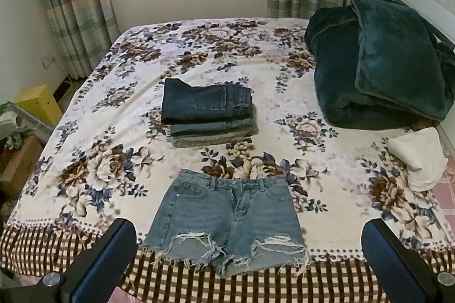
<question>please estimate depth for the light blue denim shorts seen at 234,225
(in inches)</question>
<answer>I'd say 30.2 in.</answer>
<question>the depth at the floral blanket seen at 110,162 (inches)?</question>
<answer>About 36.9 in.</answer>
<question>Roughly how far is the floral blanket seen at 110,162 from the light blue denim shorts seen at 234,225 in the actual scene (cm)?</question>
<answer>It's about 54.1 cm.</answer>
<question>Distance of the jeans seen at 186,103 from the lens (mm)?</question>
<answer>The depth is 928 mm.</answer>
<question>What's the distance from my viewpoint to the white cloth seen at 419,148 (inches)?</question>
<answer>That's 33.8 in.</answer>
